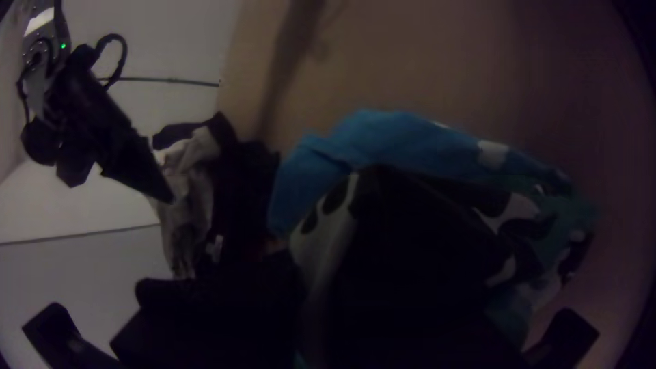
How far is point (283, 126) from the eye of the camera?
326mm

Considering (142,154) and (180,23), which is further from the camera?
(180,23)

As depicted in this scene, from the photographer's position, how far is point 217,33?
0.92 meters

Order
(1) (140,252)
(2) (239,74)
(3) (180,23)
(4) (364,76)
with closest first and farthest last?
(4) (364,76), (2) (239,74), (1) (140,252), (3) (180,23)

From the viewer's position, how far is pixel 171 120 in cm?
101.7

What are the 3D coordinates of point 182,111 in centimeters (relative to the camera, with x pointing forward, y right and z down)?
(103.3, -65.8, -39.6)

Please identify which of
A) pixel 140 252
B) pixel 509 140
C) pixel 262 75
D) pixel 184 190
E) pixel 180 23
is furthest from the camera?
pixel 180 23

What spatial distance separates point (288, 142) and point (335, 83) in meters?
0.11

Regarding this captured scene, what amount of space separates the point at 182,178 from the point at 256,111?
164 mm

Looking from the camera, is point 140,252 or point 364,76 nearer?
point 364,76

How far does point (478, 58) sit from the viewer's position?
0.14 metres

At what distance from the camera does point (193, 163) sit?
0.986ft

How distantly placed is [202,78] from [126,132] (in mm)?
1058

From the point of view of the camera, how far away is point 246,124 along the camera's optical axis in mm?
398

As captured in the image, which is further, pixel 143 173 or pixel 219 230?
pixel 219 230

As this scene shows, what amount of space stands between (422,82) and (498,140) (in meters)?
0.09

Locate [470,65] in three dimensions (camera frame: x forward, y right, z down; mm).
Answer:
(147, 136, -106)

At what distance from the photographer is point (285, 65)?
31.1 cm

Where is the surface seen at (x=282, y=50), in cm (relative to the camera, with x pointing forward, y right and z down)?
(31.2, -4.4, -21.1)

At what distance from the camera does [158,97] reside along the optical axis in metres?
0.90

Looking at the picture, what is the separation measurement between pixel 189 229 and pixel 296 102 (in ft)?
0.74

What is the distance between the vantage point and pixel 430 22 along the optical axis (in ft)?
0.53

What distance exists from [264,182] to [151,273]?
0.57m
